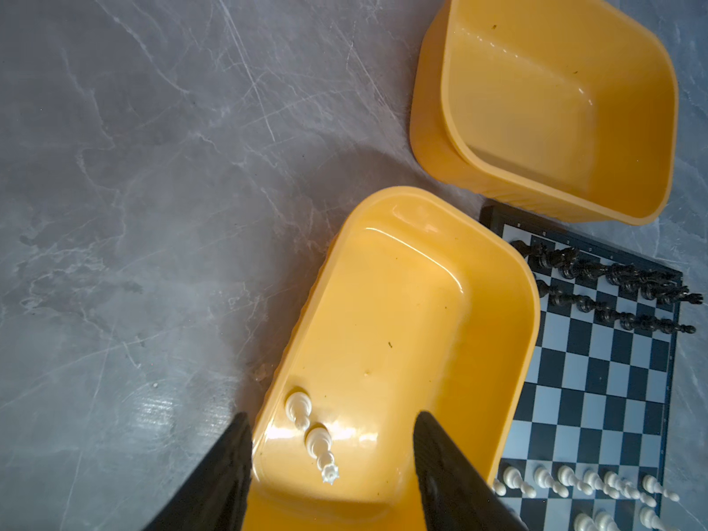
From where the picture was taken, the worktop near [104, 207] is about 19 cm away.
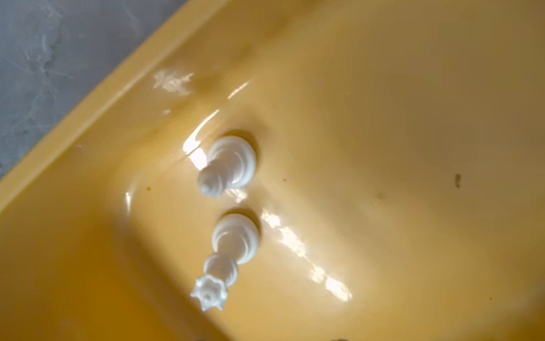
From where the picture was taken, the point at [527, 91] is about 13 cm away.
